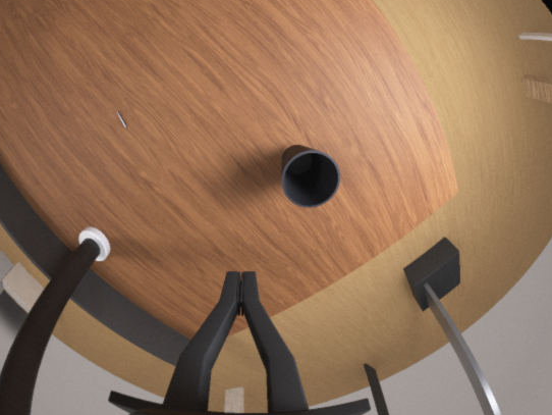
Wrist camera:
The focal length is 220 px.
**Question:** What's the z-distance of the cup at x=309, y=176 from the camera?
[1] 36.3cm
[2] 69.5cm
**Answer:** 1

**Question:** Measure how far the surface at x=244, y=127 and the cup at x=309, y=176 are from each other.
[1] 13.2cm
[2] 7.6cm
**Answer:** 1

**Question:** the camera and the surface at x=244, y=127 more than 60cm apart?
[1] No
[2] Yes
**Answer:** 1

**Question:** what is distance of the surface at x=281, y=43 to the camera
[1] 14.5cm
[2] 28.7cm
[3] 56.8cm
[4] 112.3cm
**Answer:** 2

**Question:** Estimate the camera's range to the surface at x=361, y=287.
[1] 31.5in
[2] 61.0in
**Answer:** 2

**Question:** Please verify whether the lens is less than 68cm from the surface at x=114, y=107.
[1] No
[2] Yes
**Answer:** 2

